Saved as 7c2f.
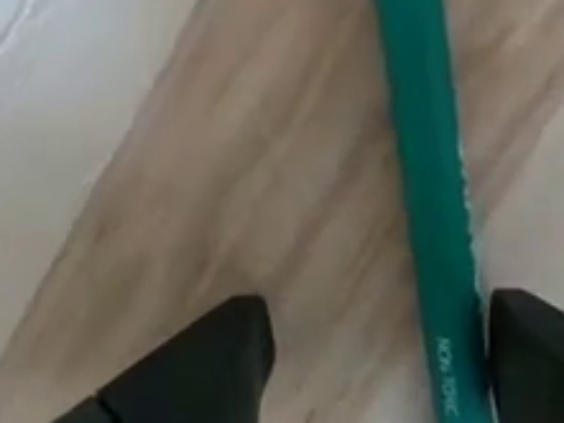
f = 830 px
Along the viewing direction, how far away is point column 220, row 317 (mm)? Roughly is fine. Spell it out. Ninety-four millimetres
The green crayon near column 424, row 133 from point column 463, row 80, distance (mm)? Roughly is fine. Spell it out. Eight millimetres
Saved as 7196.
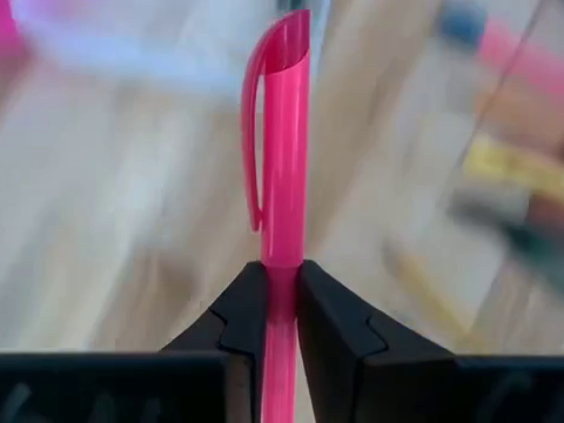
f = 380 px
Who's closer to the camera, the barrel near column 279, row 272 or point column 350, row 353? Point column 350, row 353
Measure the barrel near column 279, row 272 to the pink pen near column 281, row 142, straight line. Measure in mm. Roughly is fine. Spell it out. Thirty-two millimetres
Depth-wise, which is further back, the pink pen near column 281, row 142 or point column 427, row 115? Point column 427, row 115
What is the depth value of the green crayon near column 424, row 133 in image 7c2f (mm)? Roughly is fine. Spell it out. Eighty-nine millimetres
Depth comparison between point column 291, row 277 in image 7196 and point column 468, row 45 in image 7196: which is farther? Point column 468, row 45 in image 7196
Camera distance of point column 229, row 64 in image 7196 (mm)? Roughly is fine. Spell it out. One hundred ninety-four millimetres
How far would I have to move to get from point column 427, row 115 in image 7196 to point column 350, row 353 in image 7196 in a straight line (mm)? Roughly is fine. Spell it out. One hundred seventy-one millimetres
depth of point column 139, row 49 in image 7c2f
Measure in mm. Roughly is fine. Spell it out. Eighty-nine millimetres
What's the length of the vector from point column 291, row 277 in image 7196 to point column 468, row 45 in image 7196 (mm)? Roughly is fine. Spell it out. One hundred eighty-two millimetres
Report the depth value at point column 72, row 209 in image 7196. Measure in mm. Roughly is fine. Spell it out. One hundred eighty-three millimetres
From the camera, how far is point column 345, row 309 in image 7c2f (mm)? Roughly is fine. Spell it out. Ninety-six millimetres
